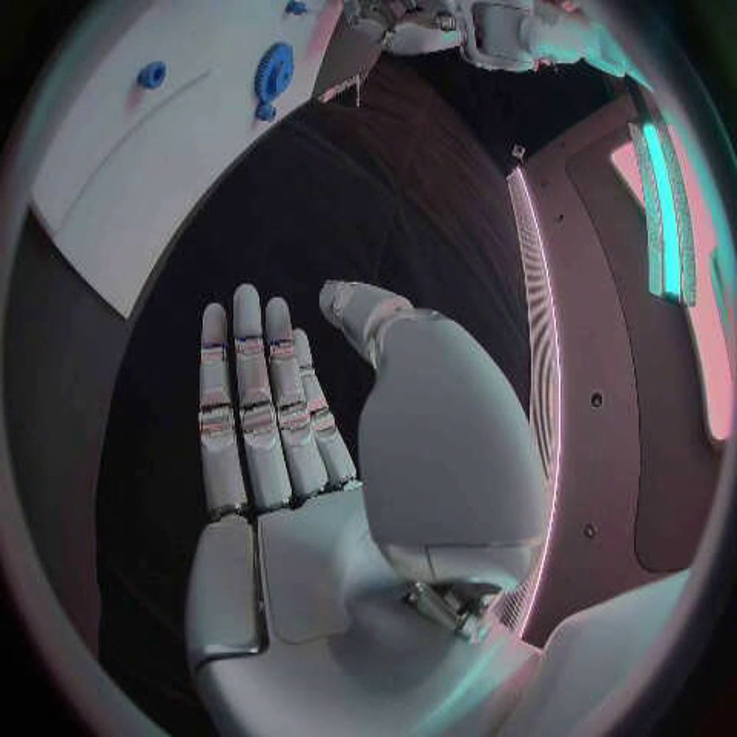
Let me know the depth of pixel column 300, row 185. Answer: 68.3 cm.
Looking at this photo, what's the depth of pixel column 234, row 160? Answer: 21.0 cm.
So how far away from us is pixel column 525, row 185 in this picture? Answer: 129.0 cm.
what depth is pixel column 366, row 155 at Answer: 81.5 cm.
Please tell me the depth of pixel column 301, row 197 as seen from the camera. Answer: 68.2 cm.
